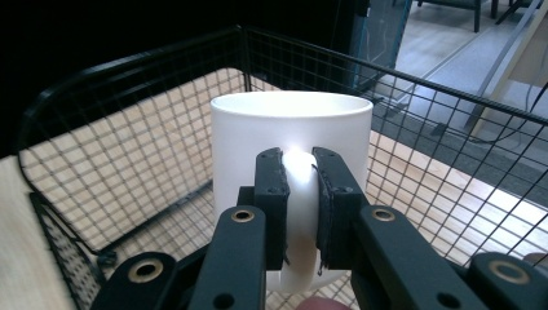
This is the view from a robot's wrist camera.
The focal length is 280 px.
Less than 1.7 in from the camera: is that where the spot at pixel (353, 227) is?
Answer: no
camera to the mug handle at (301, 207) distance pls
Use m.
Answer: around 0.084 m
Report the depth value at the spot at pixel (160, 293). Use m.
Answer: around 0.050 m
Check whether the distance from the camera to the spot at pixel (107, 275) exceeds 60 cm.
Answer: no
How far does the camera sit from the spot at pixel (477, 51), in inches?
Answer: around 81.3 in
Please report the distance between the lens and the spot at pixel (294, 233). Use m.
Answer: around 0.087 m
